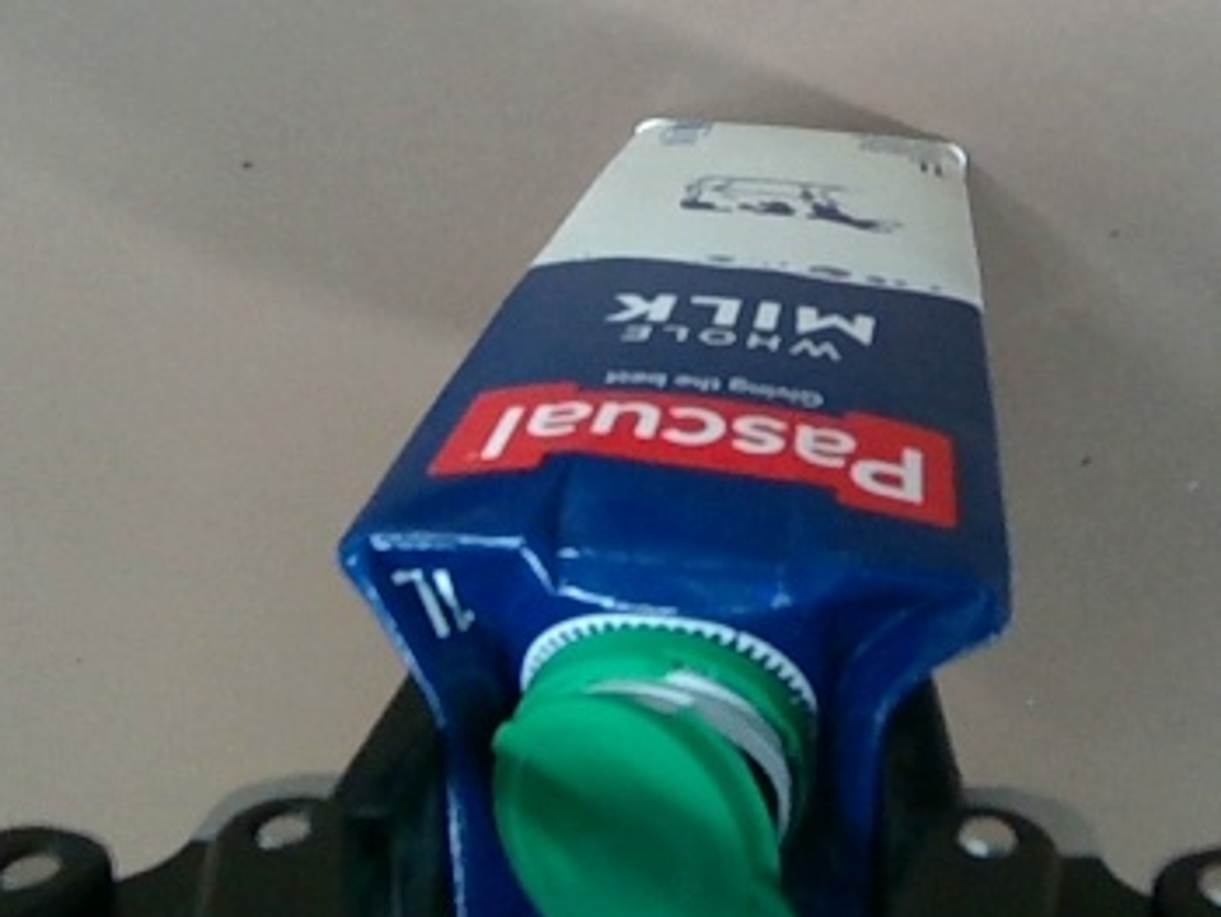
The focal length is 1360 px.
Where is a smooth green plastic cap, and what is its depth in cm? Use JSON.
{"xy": [633, 810], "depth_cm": 12.4}
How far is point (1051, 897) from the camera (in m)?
0.109
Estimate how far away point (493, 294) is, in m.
0.330
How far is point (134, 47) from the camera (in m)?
0.319
